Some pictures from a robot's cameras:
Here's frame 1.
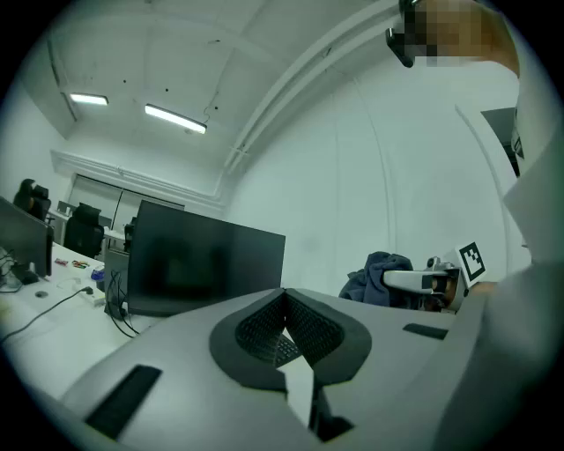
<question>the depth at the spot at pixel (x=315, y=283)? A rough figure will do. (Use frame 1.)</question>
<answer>about 74 centimeters</answer>
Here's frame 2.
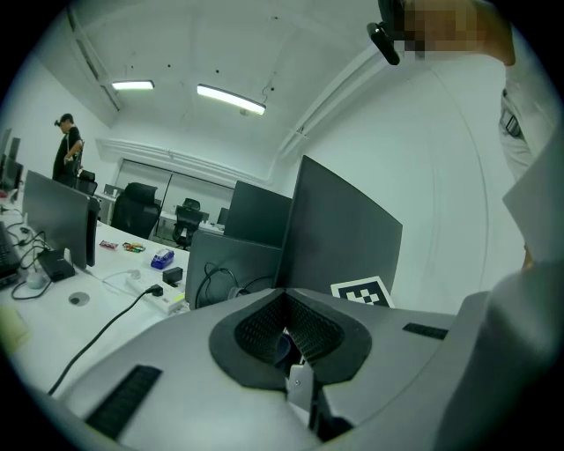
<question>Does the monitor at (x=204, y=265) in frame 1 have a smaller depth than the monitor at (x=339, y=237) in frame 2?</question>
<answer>no</answer>
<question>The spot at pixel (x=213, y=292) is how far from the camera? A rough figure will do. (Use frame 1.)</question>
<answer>about 41 centimeters</answer>
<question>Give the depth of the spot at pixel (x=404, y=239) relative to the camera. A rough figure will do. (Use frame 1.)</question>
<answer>about 43 centimeters</answer>
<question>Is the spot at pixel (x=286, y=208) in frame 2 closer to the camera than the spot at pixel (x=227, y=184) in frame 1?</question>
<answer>yes</answer>
